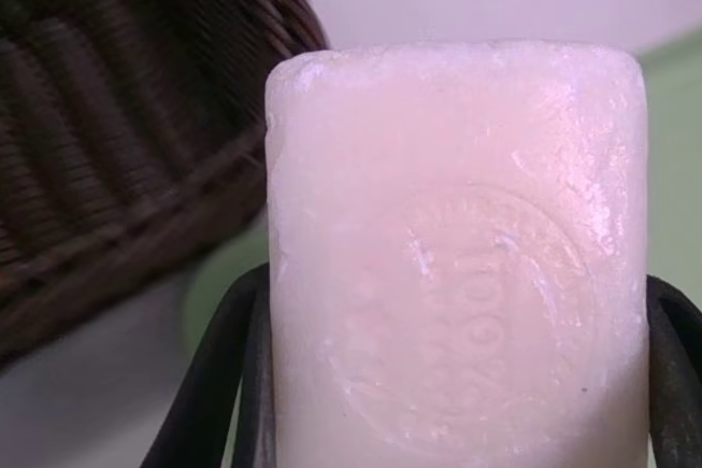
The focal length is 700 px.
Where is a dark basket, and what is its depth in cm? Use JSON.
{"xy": [51, 52], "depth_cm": 30.0}
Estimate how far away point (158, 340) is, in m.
0.281
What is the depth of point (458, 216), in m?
0.109
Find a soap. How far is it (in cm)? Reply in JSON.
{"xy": [457, 151], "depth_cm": 10.9}
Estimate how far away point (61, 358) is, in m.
0.282
